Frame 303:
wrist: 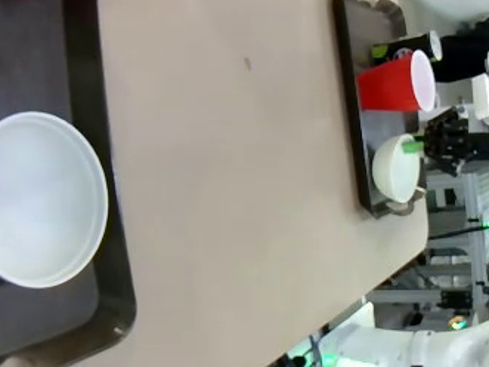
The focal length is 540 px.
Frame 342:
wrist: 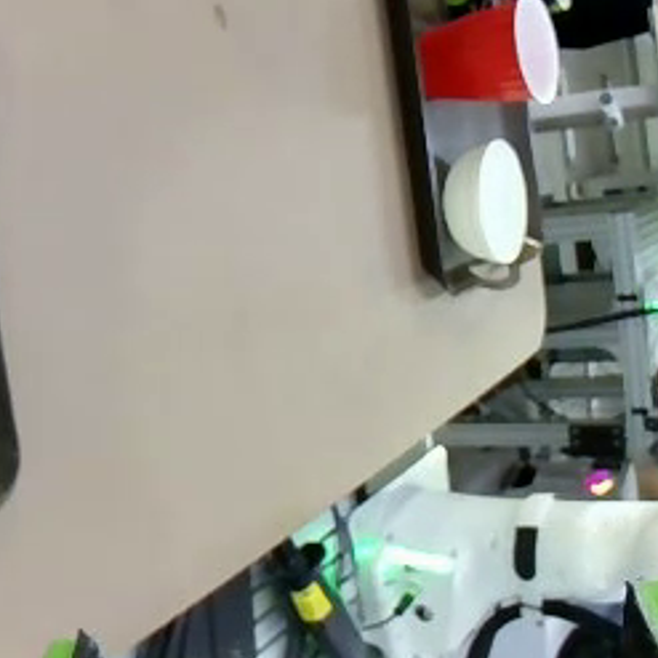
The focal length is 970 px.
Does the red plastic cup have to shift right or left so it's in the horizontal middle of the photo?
left
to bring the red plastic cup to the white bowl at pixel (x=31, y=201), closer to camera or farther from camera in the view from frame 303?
closer
